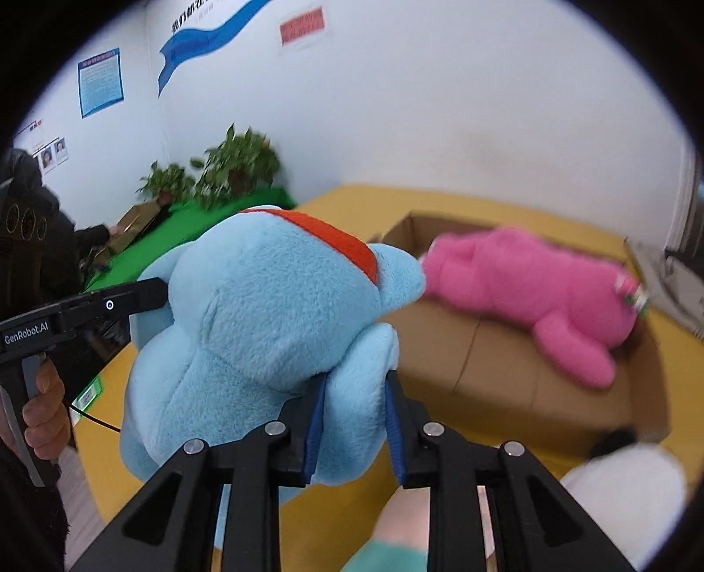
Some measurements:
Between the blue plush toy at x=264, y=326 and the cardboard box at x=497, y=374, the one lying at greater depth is the cardboard box.
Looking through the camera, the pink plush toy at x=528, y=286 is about 30.0 centimeters away.
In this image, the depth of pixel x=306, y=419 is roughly 8.3 centimeters.
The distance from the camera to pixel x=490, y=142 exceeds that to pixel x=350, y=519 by 45.8 centimeters.
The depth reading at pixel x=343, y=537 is 18.5 centimeters.
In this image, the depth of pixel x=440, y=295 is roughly 39.5 centimeters.
